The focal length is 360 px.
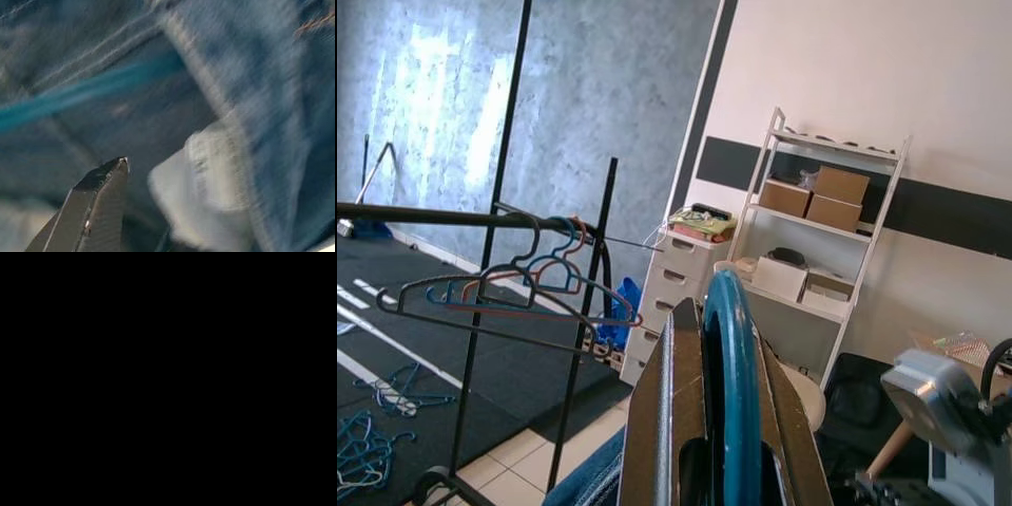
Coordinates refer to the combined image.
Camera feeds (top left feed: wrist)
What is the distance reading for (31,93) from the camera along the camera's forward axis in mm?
179

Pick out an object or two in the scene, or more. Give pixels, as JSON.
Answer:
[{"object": "jeans", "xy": [259, 73]}]

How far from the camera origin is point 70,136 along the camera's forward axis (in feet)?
0.62

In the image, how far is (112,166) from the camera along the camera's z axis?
0.10m

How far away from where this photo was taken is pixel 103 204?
8.8cm

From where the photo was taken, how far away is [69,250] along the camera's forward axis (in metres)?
0.07

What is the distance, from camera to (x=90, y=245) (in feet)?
0.26
